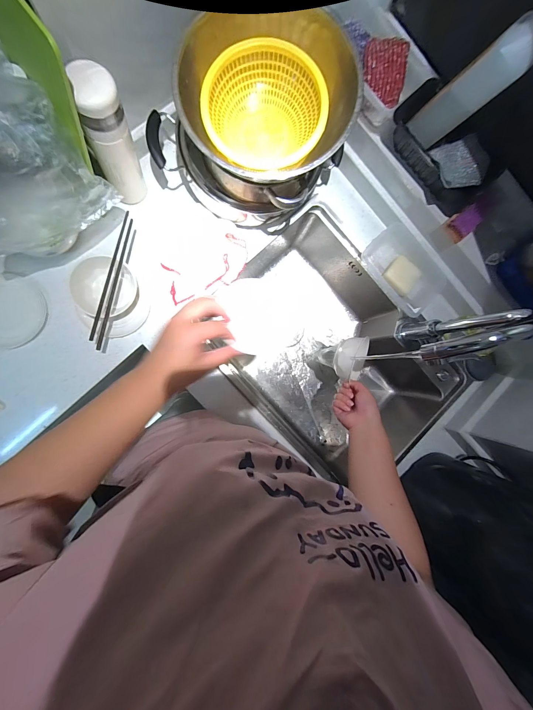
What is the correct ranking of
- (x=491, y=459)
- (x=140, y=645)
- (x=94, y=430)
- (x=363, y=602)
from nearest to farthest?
1. (x=140, y=645)
2. (x=363, y=602)
3. (x=94, y=430)
4. (x=491, y=459)

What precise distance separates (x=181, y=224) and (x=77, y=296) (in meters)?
0.250

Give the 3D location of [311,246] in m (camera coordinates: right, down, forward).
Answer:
(0.125, -0.301, 0.788)

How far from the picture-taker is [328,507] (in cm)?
32.0

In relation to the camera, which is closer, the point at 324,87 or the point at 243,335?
the point at 324,87

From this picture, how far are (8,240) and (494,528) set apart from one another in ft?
3.310

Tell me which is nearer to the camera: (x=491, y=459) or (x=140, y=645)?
(x=140, y=645)

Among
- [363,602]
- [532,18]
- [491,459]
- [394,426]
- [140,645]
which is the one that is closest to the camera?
[140,645]

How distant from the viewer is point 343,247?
0.685m

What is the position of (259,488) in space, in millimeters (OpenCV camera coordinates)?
(-7, 124, 266)

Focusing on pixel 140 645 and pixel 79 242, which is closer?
pixel 140 645

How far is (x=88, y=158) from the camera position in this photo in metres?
0.433

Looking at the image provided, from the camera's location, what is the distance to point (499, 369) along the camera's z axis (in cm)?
71.8

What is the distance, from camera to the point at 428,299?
0.706 m

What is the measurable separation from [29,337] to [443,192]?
2.790 feet

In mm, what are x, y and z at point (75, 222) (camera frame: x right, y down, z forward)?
(-315, -218, 469)

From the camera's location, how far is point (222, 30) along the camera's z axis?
40.3 cm

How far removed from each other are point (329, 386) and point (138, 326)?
0.540 meters

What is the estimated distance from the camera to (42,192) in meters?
0.411

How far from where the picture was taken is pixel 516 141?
64.8 cm

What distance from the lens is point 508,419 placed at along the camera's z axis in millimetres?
852

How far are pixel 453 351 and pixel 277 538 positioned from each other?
332mm

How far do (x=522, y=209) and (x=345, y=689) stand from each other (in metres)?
0.774
